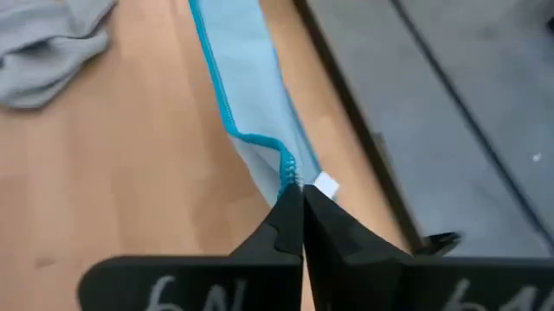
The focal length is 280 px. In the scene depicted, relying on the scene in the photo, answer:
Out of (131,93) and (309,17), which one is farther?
(309,17)

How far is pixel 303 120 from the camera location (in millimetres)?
480

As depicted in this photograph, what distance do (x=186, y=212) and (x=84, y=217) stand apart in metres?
0.131

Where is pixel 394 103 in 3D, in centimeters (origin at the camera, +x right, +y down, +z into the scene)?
(69.9, -32.1, 168.8)

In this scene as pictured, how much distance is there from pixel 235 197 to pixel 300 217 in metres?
0.346

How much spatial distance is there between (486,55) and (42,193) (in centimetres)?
253.9

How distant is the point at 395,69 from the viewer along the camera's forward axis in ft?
5.883

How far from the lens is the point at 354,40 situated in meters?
1.826

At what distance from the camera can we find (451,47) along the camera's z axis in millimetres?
1954

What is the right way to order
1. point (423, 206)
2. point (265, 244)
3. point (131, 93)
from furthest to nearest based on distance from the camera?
1. point (423, 206)
2. point (131, 93)
3. point (265, 244)

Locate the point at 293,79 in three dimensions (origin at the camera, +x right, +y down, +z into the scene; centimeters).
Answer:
(2.8, -13.8, 50.8)

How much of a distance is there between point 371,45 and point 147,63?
1697mm

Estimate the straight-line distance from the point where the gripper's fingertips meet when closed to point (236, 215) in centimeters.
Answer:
31.1

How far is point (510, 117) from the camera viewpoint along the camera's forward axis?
1799 mm

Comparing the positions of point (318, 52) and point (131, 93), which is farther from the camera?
point (318, 52)

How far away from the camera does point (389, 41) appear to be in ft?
6.175

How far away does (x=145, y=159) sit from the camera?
41.1 cm

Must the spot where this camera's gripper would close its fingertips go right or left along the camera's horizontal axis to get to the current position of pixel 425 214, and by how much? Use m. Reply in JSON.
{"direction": "right", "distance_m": 0.758}

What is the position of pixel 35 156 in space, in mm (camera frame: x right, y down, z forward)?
(-339, 1, 386)

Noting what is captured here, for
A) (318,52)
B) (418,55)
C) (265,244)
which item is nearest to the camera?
(265,244)

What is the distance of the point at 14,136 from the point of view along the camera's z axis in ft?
1.282

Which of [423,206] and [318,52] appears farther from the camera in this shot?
[423,206]

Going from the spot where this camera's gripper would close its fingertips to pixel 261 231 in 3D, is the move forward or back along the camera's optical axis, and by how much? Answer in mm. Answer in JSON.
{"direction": "back", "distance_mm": 40}

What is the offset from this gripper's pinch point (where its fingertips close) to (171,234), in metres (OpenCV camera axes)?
(-0.156, 0.088, 0.271)

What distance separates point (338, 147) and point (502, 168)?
1.694m

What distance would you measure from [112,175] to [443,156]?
1.696 meters

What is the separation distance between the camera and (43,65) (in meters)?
0.418
